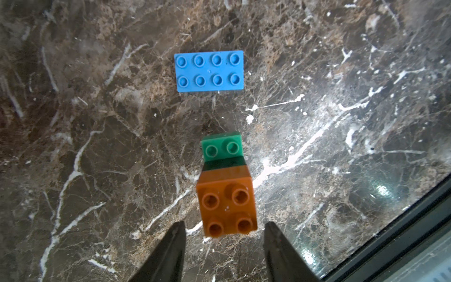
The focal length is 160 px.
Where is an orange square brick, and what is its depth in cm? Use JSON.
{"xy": [224, 188], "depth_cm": 8.6}
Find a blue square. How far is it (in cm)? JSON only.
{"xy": [205, 71], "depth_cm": 14.7}
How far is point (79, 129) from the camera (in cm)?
18.0
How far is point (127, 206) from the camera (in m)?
0.199
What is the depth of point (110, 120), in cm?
17.7
